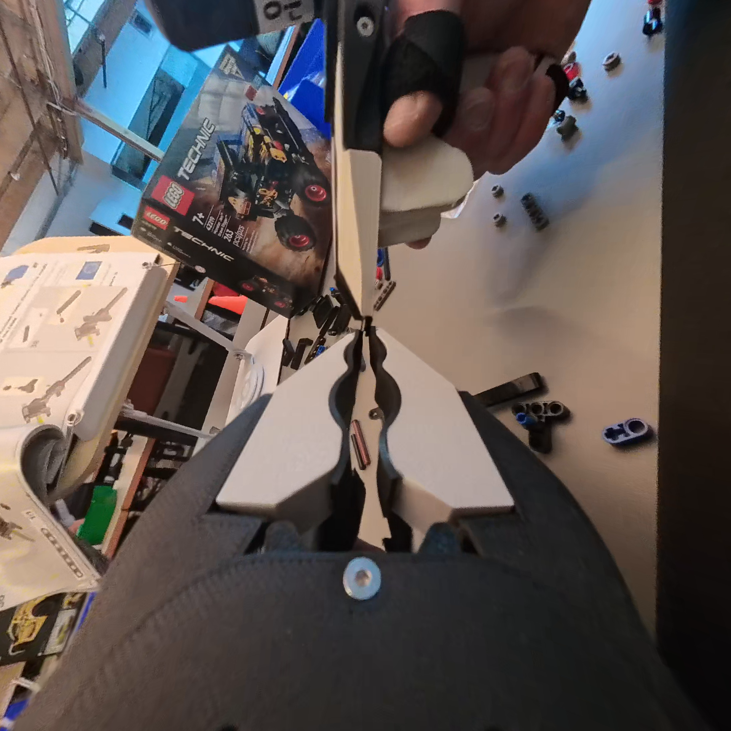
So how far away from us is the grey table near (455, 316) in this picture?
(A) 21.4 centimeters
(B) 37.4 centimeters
A
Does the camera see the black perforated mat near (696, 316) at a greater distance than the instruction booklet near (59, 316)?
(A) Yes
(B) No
B
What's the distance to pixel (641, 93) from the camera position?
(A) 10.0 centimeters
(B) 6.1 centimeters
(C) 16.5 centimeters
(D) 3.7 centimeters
C
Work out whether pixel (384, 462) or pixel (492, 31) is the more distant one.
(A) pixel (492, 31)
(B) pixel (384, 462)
A
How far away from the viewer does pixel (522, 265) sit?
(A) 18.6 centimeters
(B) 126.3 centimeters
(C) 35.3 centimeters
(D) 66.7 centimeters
A
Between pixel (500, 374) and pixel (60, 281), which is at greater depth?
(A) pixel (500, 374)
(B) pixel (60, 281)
B
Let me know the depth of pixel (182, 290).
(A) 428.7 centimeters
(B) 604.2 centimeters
A
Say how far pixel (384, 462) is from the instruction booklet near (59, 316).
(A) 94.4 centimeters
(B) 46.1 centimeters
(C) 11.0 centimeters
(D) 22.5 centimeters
B
